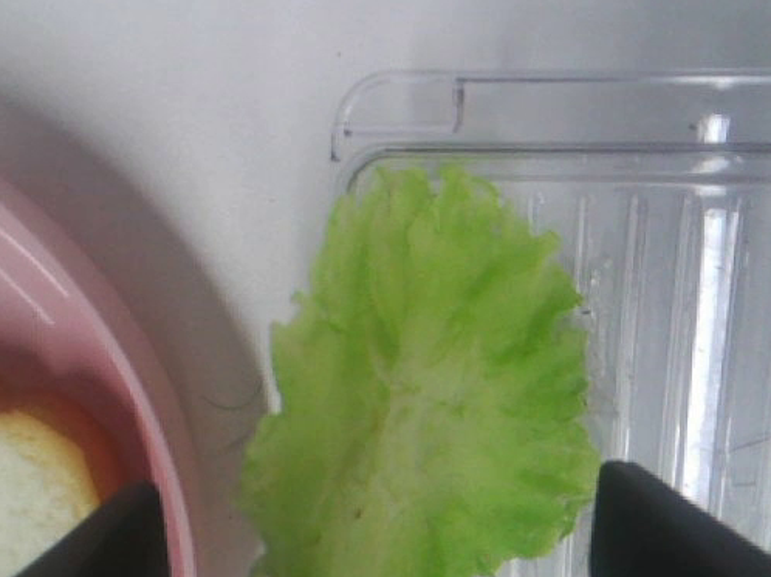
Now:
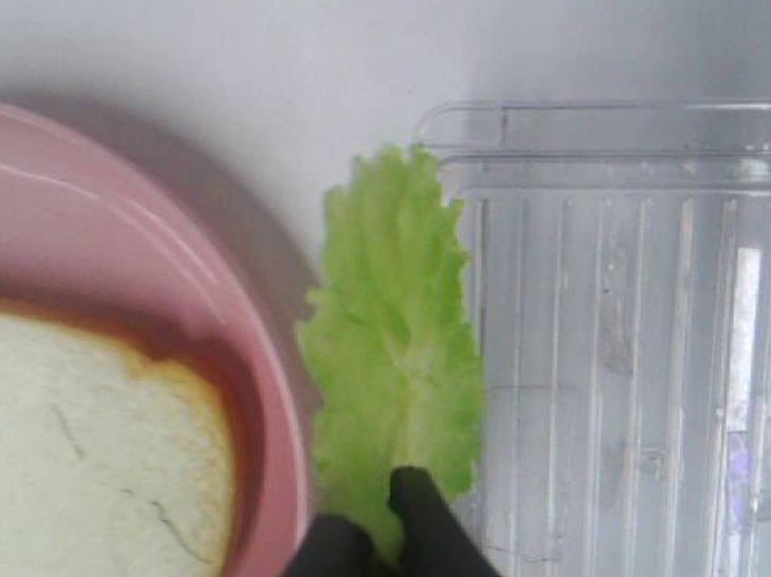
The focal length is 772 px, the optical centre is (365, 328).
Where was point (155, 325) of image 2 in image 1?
[4, 358]
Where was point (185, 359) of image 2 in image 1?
[35, 409]
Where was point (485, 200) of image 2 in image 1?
hidden
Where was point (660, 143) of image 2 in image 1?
[658, 126]
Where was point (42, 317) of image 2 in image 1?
out of view
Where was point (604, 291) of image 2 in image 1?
[583, 314]
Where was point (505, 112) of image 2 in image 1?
[461, 85]
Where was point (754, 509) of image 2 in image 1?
hidden
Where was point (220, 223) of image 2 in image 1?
[89, 223]
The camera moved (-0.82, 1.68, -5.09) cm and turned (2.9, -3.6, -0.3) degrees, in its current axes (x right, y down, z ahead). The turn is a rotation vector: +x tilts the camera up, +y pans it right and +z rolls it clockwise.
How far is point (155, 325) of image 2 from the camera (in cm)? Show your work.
In image 1: (4, 358)
Lens distortion: small
With the camera's turn undone = (4, 358) rotated by (-2.9, 3.6, 0.3) degrees = (60, 394)
Disparity in x = 60 - 155 = -95 px
Pixels from centre = 60 - 365 = -305 px
Depth = (focal length × move right - pixels from centre × move ahead) / disparity = (772 × (-0.82) - (-305) × (-5.09)) / (-95) = (-633.04 - 1552.45) / (-95) = -2185.49 / (-95) = 23.0 cm
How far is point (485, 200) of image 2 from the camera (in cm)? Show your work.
In image 1: hidden, so can't triangulate
Depth by eye ≈ 22.6 cm
